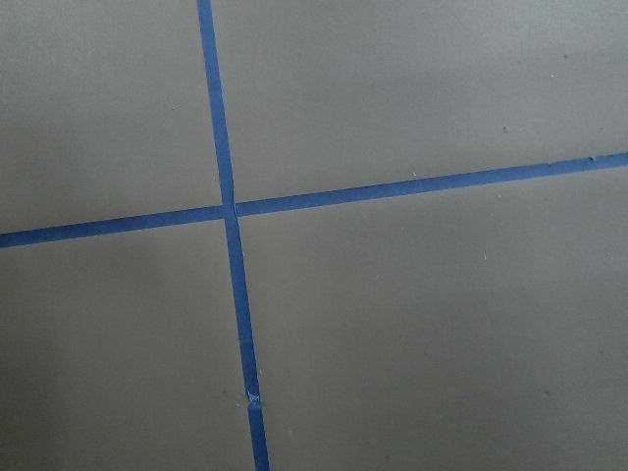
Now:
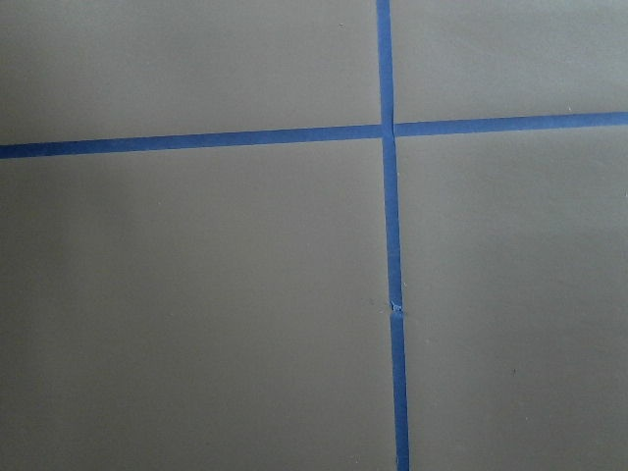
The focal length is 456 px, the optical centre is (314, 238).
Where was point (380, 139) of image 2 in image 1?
[222, 220]
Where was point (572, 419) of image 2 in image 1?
out of view
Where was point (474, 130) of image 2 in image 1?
[319, 204]
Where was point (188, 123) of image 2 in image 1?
[22, 219]
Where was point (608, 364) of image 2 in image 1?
[489, 441]
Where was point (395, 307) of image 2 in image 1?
[252, 398]
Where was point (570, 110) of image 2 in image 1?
[415, 175]
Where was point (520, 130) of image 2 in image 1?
[366, 199]
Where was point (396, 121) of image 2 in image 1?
[237, 200]
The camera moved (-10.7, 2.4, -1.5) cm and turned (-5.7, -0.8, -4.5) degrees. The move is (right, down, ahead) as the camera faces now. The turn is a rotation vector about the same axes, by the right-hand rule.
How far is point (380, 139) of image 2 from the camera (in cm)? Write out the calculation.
Same point in image 1: (222, 220)
Lens distortion: small
With the camera's turn undone = (222, 220) rotated by (5.7, 0.8, 4.5) degrees = (231, 167)
Shift in x = 231 - 380 = -149 px
Pixels from centre = 231 - 314 = -83 px
Depth = (focal length * move right - pixels from centre * move ahead) / shift = (456 * (-10.7) - (-83) * (-1.5)) / (-149) = (-4879.2 - 124.5) / (-149) = -5003.7 / (-149) = 33.6 cm
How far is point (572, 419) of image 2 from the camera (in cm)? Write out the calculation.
Same point in image 1: out of view, so can't triangulate
Depth ~ 34.7 cm
